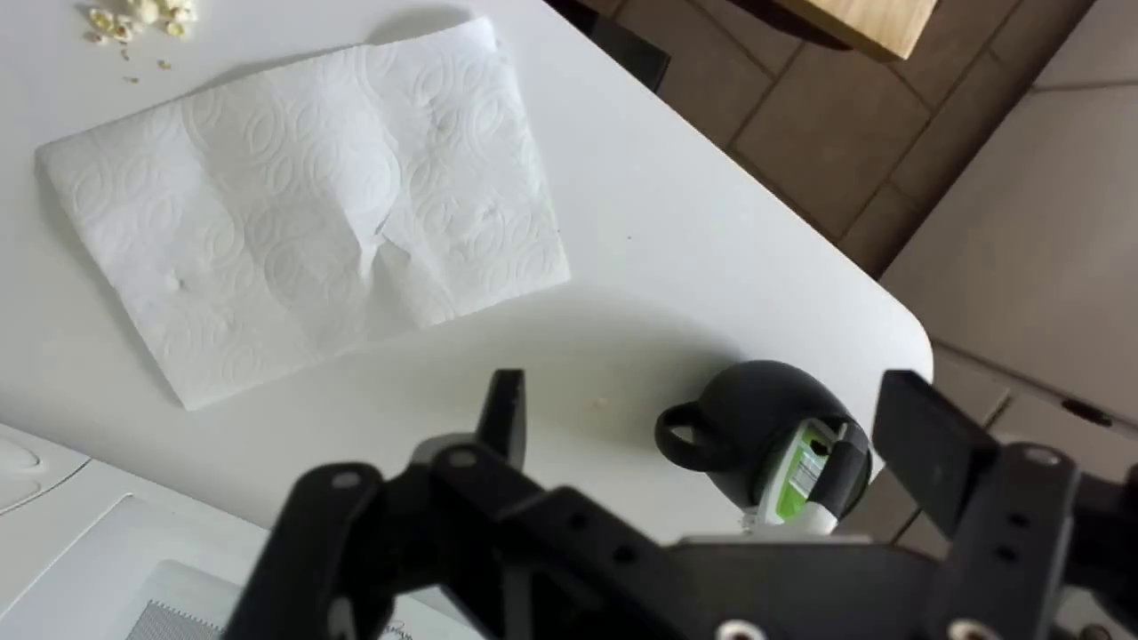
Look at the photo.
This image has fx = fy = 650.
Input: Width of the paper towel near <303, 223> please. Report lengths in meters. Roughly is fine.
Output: Approx. 0.18 meters.
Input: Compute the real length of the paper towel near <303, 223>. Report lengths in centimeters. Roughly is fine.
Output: Approx. 27 centimeters.
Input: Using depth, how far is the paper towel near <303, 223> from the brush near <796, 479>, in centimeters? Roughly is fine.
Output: Approx. 35 centimeters.
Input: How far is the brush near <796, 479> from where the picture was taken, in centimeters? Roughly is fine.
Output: Approx. 41 centimeters.
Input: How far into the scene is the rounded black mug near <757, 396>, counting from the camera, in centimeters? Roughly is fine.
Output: Approx. 43 centimeters.
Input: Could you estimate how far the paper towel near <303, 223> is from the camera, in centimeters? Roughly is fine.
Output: Approx. 41 centimeters.
